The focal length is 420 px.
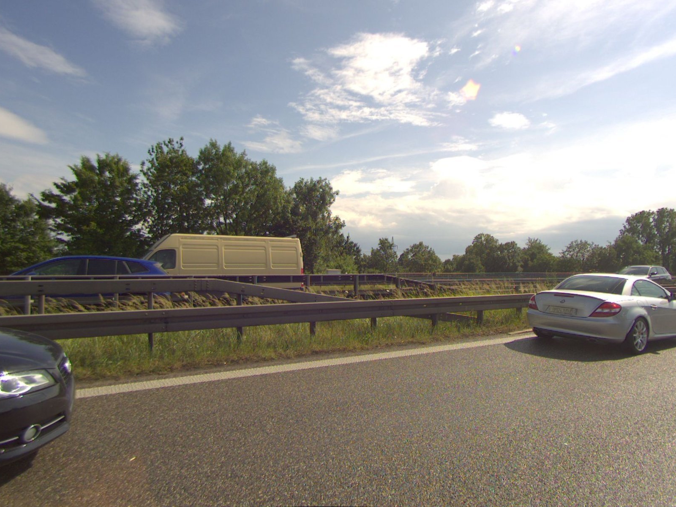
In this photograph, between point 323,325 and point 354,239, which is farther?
point 354,239

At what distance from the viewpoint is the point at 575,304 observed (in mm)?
7026

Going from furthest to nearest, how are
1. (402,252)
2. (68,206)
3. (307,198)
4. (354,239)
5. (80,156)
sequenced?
(402,252) > (354,239) > (307,198) > (80,156) > (68,206)

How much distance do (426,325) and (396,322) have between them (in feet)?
1.91

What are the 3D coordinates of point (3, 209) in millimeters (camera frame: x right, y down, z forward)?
(-11588, -1459, 14191)

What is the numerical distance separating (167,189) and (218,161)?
12.4ft

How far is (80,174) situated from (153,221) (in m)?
5.12

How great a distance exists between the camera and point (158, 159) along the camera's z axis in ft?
93.2

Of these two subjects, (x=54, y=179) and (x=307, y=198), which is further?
(x=307, y=198)

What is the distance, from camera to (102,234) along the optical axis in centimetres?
2585

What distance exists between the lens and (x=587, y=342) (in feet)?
24.3

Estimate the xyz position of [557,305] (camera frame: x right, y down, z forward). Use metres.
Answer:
(3.82, 0.87, 7.31)

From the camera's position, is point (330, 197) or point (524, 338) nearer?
point (524, 338)

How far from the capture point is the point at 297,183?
1388 inches

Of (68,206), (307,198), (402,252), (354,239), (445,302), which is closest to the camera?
(445,302)

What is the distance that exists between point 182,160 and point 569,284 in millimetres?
26244

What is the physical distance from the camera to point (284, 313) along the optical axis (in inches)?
263

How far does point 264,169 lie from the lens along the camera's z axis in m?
30.0

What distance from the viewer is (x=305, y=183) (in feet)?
116

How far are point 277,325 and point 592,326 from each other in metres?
5.31

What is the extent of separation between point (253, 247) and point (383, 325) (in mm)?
8237

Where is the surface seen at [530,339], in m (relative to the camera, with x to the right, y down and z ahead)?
(3.56, 1.52, 7.75)

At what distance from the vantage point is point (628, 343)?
273 inches
